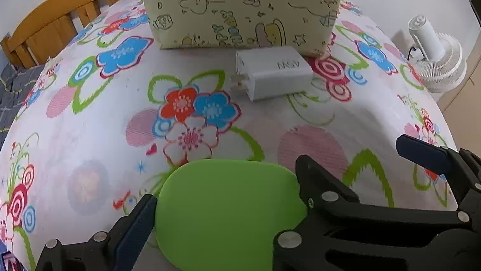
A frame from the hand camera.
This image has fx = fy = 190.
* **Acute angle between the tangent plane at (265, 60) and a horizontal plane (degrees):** 1°
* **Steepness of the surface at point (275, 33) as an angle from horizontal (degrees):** 88°
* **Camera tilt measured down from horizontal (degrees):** 57°
